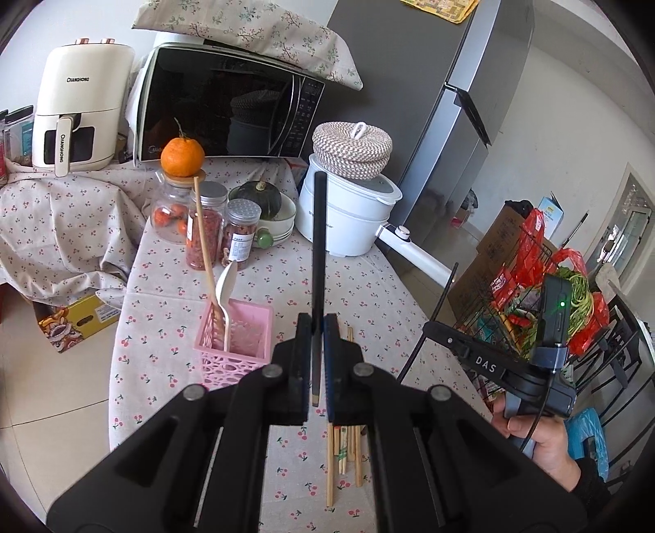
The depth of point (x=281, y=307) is 16.4 inches.
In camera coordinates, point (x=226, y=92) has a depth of 16.8 inches.
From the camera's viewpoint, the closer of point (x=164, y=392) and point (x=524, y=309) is point (x=164, y=392).
